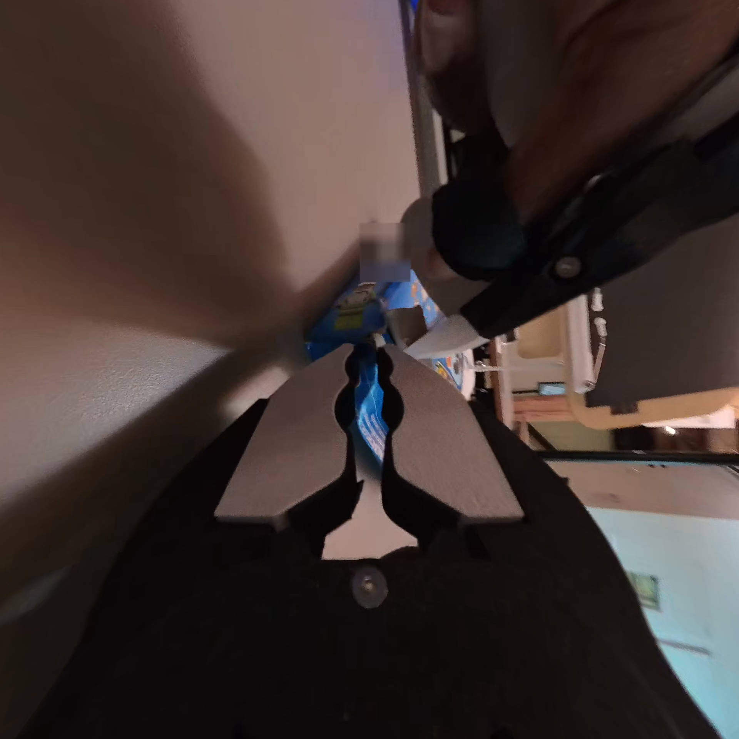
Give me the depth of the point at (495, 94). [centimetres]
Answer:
About 8.4 centimetres
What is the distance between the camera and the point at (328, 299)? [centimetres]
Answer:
About 18.5 centimetres
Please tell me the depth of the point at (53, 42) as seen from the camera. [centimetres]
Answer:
About 8.0 centimetres
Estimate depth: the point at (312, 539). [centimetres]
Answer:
About 7.2 centimetres
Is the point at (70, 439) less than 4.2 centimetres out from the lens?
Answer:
Nope
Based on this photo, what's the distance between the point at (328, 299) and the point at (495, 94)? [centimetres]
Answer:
About 12.1 centimetres
